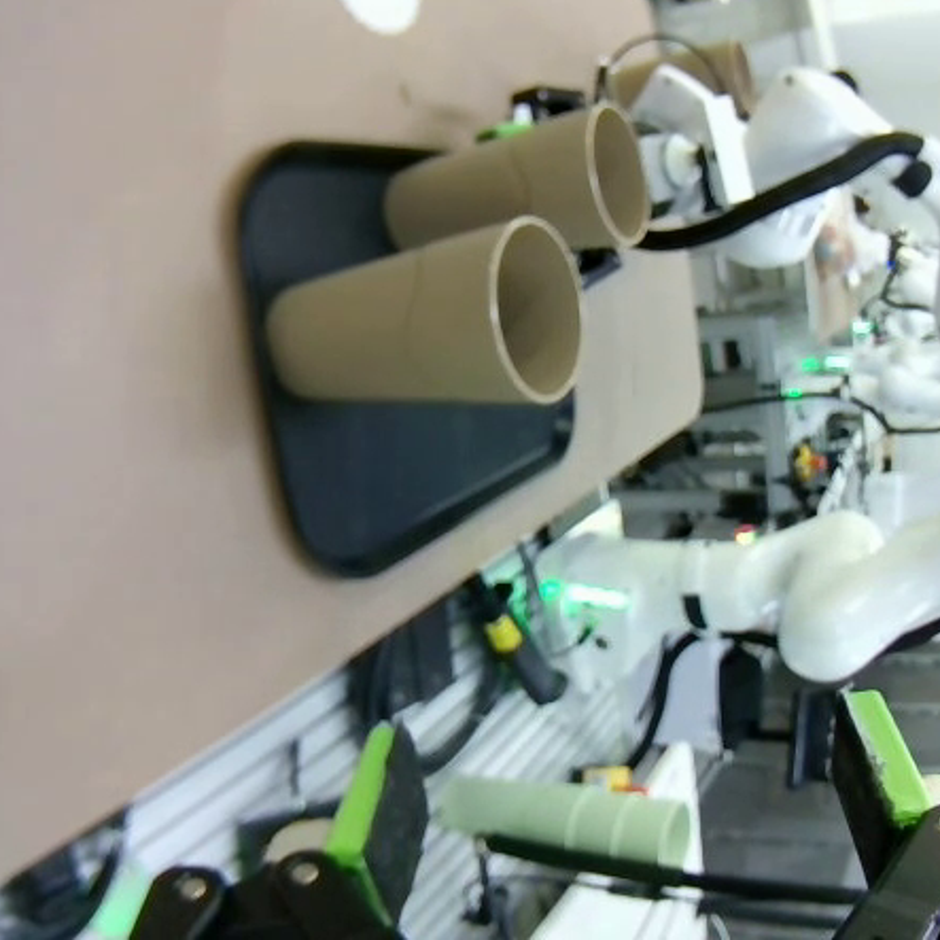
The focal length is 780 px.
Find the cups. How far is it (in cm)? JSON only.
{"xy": [427, 312], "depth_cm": 33.4}
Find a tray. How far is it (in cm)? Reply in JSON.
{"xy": [419, 474], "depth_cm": 52.1}
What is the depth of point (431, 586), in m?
0.528
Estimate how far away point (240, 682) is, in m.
0.377
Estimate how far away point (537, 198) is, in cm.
42.7
